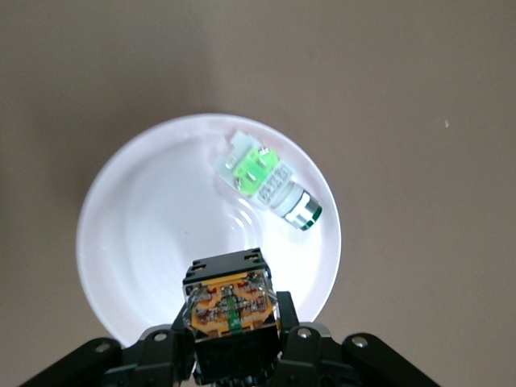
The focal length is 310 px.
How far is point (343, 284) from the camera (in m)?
0.258
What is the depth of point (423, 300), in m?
0.270
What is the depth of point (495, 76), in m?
0.270
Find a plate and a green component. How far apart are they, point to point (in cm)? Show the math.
Plate: at (158, 213), depth ≈ 22.9 cm
Green component: at (259, 163), depth ≈ 21.1 cm
Difference across the image ≈ 8.2 cm
Depth difference = 22.9 - 21.1 = 1.8 cm
Distance = √(difference across the image² + depth difference²) = √(8.2² + 1.8²) = 8.4 cm
